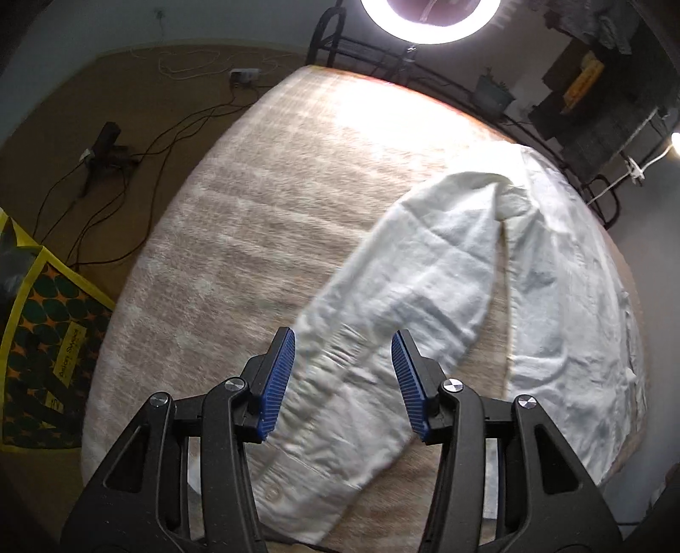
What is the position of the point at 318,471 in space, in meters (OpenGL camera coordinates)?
(-0.010, -0.097, -0.102)

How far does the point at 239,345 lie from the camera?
0.12m

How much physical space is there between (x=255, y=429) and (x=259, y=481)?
6.4 cm

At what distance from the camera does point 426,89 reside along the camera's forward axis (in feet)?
2.04

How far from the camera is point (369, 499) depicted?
3.88 inches

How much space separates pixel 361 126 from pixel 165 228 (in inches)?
7.69

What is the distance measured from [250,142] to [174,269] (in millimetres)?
120

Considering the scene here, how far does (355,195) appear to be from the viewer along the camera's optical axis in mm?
182

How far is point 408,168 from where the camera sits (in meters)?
0.21

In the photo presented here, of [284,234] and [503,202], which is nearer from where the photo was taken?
[284,234]

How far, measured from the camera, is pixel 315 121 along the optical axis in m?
0.21

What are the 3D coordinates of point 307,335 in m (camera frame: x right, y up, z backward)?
(-0.017, -0.032, -0.132)

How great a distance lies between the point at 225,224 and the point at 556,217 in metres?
0.37

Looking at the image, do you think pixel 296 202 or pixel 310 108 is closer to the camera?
pixel 296 202

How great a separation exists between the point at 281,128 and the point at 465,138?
22.7 centimetres

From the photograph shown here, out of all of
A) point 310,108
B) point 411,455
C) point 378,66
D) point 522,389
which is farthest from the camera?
point 378,66

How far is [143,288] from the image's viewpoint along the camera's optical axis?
0.12m

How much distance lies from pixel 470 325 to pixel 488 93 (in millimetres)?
846

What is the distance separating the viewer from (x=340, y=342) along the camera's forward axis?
134 millimetres

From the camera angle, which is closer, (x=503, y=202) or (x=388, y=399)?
(x=388, y=399)

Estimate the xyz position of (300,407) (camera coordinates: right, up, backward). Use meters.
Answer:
(-0.019, -0.065, -0.115)

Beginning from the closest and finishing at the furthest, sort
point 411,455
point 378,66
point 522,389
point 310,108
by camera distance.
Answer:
1. point 411,455
2. point 522,389
3. point 310,108
4. point 378,66

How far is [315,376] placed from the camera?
123mm
